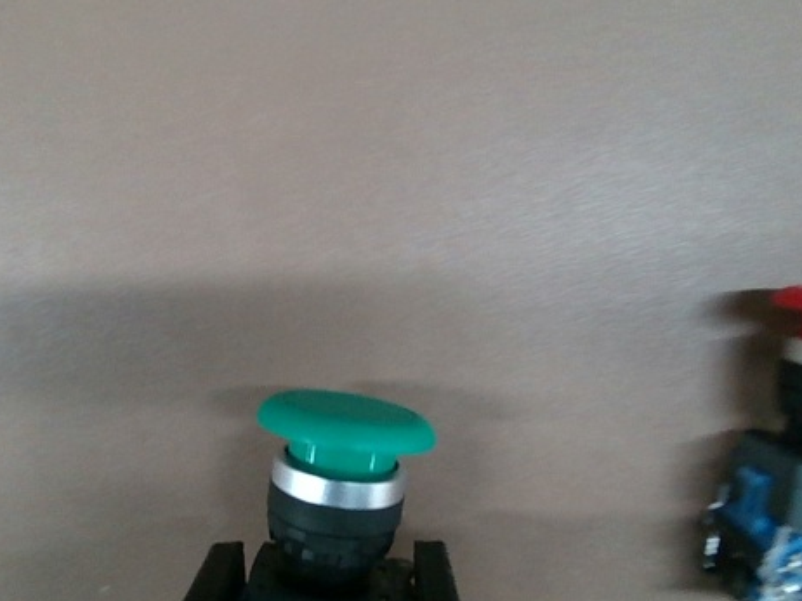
Q: I'm curious how long the green-capped button is. Answer in inches.
A: 1.4 inches
Q: In this picture, how far from the camera is the green-capped button (inches)?
A: 5.1 inches
